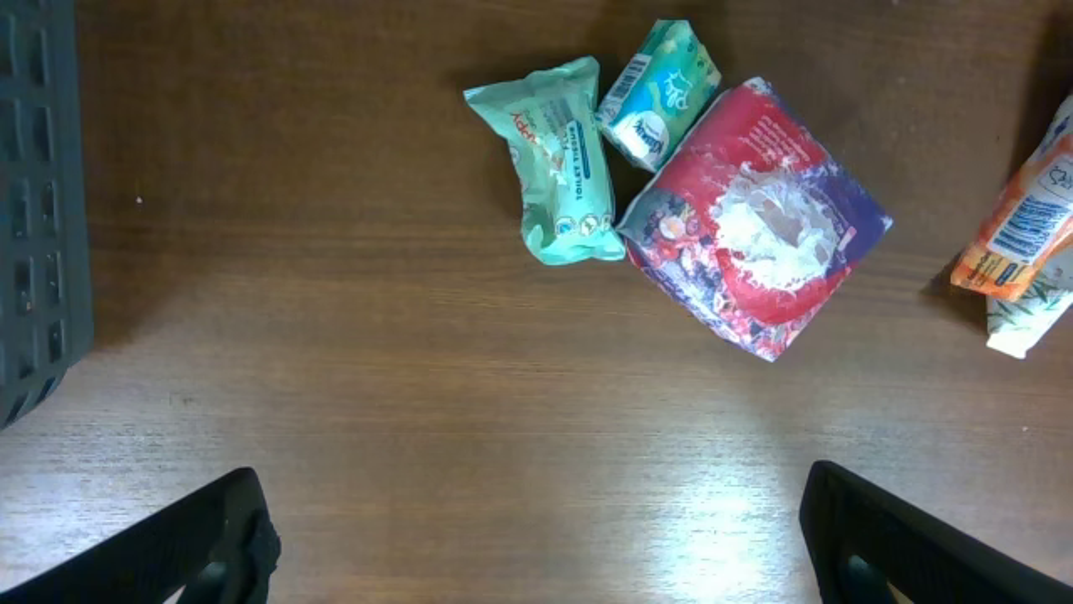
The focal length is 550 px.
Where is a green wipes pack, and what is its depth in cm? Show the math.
Position in the image: (539, 108)
Opposite edges: (530, 74), (558, 263)
Size in the image = sqrt((558 - 530)**2 + (263 - 74)**2) = 191 px
True size ~ 11.5 cm
Distance = focal length * true size / size in the image = 550 * 11.5 / 191 = 33.1 cm
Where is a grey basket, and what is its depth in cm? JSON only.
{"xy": [46, 304], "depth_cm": 28.4}
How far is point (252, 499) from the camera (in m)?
0.092
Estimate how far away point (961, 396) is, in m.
0.434
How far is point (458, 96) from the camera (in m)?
0.343
